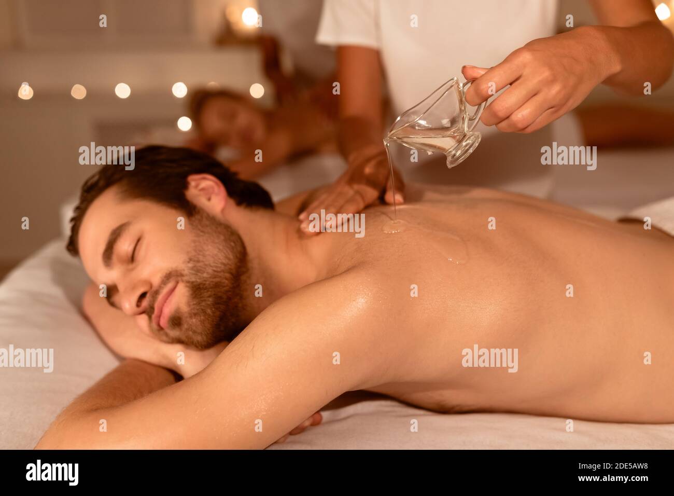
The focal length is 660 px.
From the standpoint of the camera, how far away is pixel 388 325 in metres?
0.92

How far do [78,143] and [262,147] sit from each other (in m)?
1.81

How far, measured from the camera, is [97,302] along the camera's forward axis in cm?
142

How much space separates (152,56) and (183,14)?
319 millimetres

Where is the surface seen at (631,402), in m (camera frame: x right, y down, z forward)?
(0.48, 0.25, 1.07)

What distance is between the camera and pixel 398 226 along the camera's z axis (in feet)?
3.49

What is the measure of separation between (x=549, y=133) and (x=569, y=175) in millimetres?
773

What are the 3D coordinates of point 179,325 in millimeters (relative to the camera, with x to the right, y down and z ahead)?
(-264, 129, 1104)

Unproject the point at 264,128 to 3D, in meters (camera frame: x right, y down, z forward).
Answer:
(-0.31, -0.51, 2.84)

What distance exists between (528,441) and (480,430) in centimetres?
7

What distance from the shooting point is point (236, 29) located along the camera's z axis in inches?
160

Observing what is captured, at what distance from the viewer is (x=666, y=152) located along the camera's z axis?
2822 mm

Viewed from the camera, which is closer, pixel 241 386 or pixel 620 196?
pixel 241 386

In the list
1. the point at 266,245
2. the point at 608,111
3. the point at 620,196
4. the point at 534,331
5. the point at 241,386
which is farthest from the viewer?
the point at 608,111

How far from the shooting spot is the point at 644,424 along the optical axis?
3.59ft

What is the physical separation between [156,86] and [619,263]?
3.55 metres

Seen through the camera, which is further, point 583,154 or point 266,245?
point 583,154

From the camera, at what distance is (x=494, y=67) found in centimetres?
84

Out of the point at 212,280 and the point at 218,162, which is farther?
the point at 218,162

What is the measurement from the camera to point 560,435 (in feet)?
3.39

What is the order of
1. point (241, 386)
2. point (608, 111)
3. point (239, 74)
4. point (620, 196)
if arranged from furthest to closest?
point (239, 74), point (608, 111), point (620, 196), point (241, 386)

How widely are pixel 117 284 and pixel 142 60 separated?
3221 mm

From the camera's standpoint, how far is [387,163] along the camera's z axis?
1.32m
